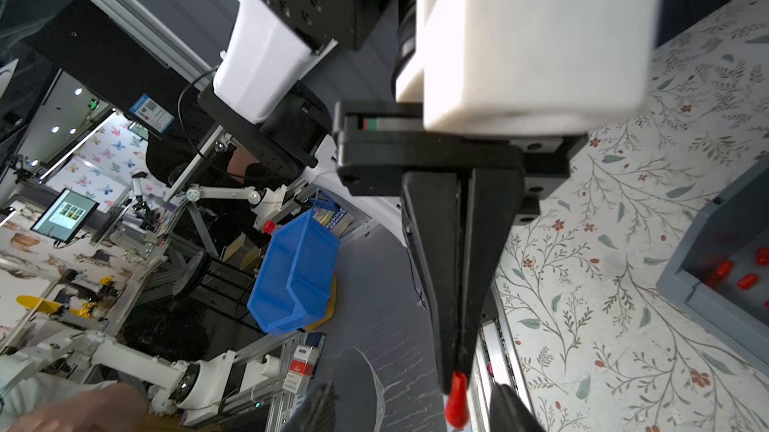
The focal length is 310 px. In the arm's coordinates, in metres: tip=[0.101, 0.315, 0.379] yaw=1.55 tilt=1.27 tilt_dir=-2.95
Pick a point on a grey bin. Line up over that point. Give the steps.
Grey bin: pixel (765, 196)
Spot straight below the gripper: (440, 412)
Gap right in the image ~ 0.228 m
Gap up in the image ~ 0.207 m
Image right, in the arm's axes = (cos(yaw), sin(yaw)) = (cos(1.55), sin(1.55)) = (0.021, 1.000)
Image up, in the arm's axes = (-sin(yaw), cos(yaw)) = (-1.000, 0.021)
Move = gap right * image right + gap up * image up = 0.228 * (0.021, 1.000) + 0.207 * (-1.000, 0.021) = (-0.202, 0.232) m
Target = tip + move = (0.101, 0.315) + (-0.202, 0.232) = (-0.101, 0.547) m
Length of the move = sqrt((-0.202)**2 + 0.232**2) = 0.308 m
Lined up to begin with (within 0.02 m)? 0.308 >= 0.02, so no
